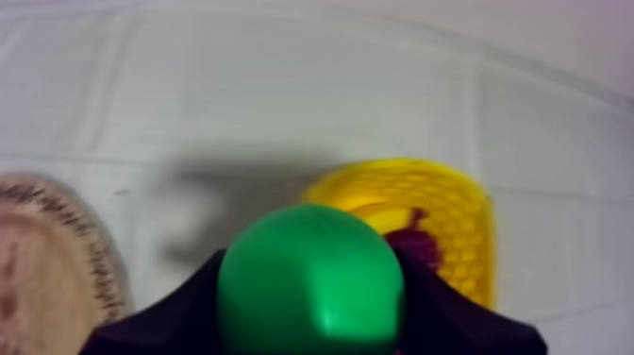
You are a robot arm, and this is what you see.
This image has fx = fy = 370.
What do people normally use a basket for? It is used for holding, storing or carrying things.
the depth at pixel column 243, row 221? 13.9in
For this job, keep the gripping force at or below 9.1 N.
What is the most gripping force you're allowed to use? 9.1 N
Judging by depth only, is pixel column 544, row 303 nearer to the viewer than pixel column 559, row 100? yep
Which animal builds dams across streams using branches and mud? The beaver
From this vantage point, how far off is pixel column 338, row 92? 15.8in
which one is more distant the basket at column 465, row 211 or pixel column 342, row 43 pixel column 342, row 43
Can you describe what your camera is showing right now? A smooth, round green object is held close to the camera by my dark gripper, above a pale surface with a yellow basket and a round wooden item with dark markings.
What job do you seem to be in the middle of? Moving a green object, possibly into a container
